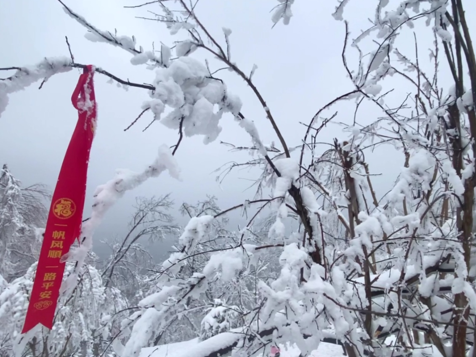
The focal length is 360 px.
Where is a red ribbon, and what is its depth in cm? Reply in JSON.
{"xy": [65, 208], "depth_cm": 93.1}
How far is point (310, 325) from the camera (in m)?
0.946
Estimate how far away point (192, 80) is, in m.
0.898
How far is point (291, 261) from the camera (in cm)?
91.4
